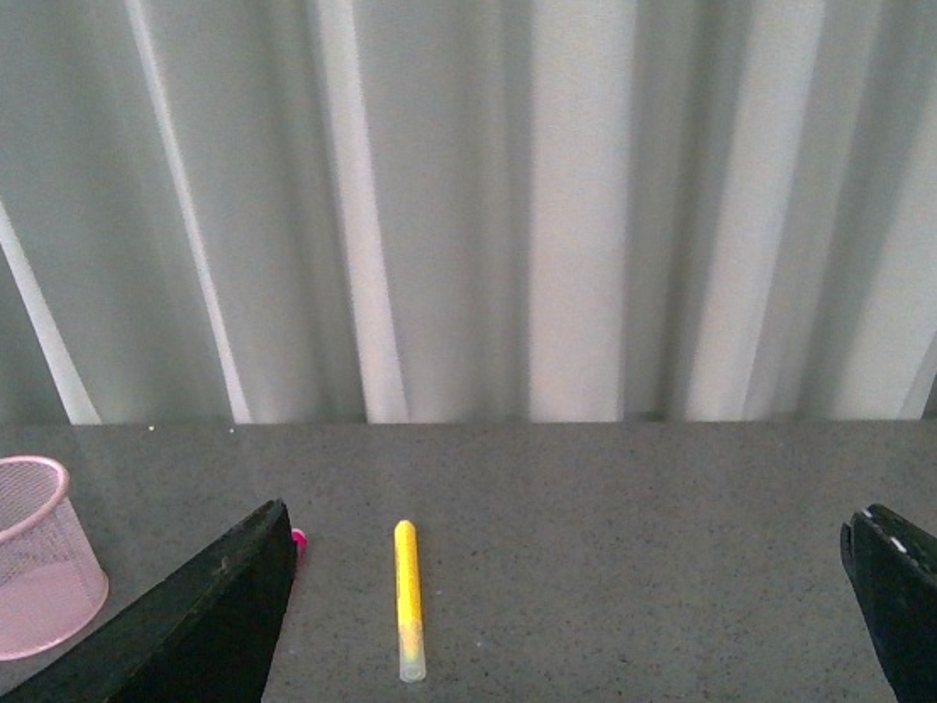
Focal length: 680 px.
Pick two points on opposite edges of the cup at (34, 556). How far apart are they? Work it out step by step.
Physical span ≈ 12.5 cm
Edges: (34, 456), (34, 654)
Span in pixels = 654 - 456 = 198 px
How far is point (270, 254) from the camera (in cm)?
61.0
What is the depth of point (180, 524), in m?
0.531
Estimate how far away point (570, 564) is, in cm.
48.9
